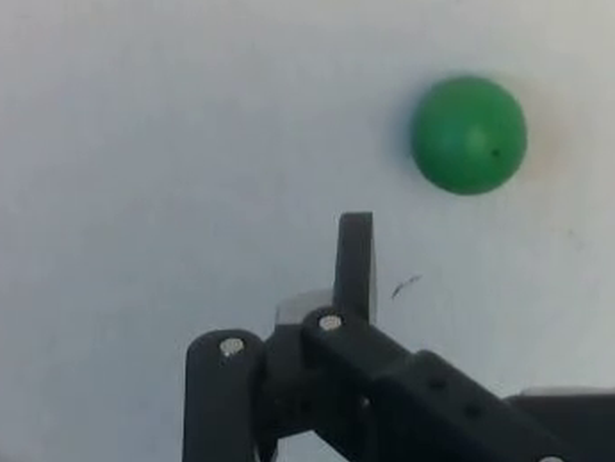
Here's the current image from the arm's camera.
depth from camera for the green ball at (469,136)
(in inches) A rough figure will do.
Roughly 15 inches
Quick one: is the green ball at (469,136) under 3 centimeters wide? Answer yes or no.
No
